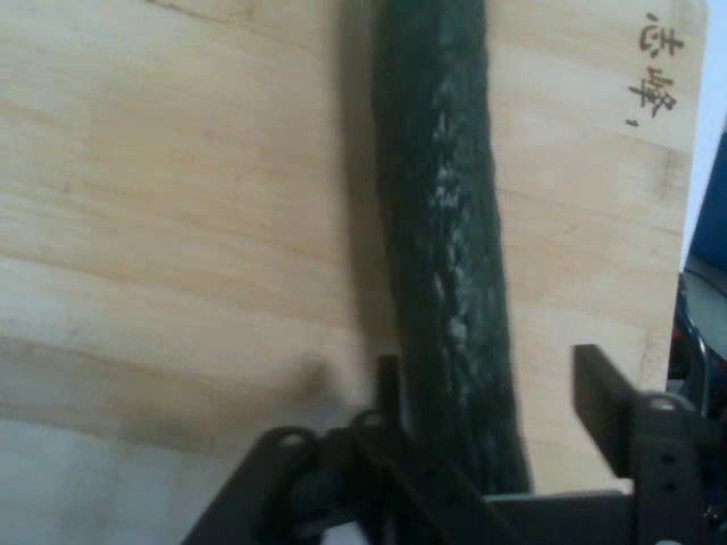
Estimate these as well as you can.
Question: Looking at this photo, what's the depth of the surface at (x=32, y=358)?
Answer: 18.6 centimeters

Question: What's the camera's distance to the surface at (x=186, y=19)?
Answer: 20.8 centimeters

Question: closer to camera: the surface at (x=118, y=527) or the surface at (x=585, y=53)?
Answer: The surface at (x=118, y=527)

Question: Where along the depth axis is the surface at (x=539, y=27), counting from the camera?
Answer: 23.3 centimeters

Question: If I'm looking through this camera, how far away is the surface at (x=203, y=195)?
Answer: 20.1 centimeters

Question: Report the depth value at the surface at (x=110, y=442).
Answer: 18.7 centimeters

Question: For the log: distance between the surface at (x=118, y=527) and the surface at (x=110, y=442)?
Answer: 2.2 centimeters

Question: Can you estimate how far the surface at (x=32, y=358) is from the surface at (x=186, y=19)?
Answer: 10.7 centimeters

